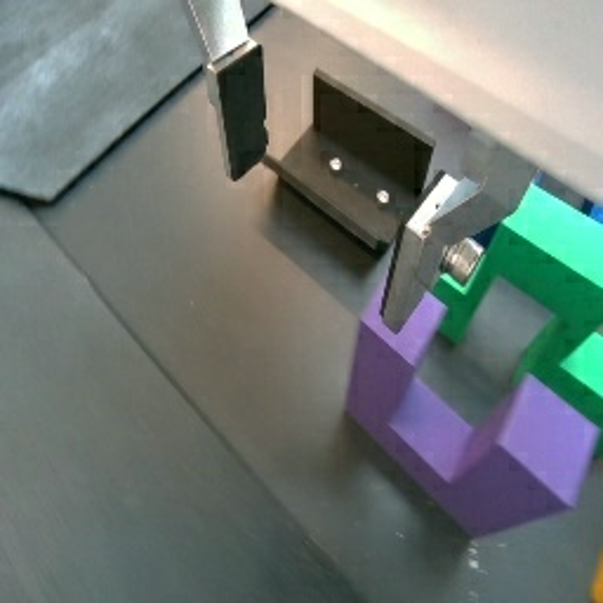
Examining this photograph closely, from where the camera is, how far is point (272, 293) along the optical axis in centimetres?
30.1

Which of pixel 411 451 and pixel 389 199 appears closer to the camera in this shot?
pixel 411 451

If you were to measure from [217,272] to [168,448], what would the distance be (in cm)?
12.4

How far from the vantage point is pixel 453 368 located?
10.59 inches

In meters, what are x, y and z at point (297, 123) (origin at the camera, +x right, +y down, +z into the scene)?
(0.003, -0.137, 0.378)

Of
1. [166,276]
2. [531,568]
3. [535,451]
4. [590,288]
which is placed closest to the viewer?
[535,451]

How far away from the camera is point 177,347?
28.6cm

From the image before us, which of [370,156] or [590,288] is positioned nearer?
[590,288]

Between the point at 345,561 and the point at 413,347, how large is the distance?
12.1 cm

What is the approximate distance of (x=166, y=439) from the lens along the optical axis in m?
0.226

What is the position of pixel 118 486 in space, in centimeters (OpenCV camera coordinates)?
(-9.2, 7.3, 19.1)

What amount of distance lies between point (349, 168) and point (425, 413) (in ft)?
0.620

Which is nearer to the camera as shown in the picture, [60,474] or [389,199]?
[60,474]

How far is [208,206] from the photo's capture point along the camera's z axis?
0.340 m

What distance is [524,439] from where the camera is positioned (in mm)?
150

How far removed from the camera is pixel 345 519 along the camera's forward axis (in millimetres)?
234

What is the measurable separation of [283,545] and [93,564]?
0.099 meters

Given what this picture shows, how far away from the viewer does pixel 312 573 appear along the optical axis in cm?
20.7

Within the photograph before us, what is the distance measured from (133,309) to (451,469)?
0.820ft

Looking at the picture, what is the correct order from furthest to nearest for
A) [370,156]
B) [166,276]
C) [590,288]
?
[370,156]
[166,276]
[590,288]

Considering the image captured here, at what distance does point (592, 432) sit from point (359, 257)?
18.7 cm

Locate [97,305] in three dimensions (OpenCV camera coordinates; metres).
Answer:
(-0.155, 0.002, 0.287)

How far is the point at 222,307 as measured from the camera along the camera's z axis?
0.298m
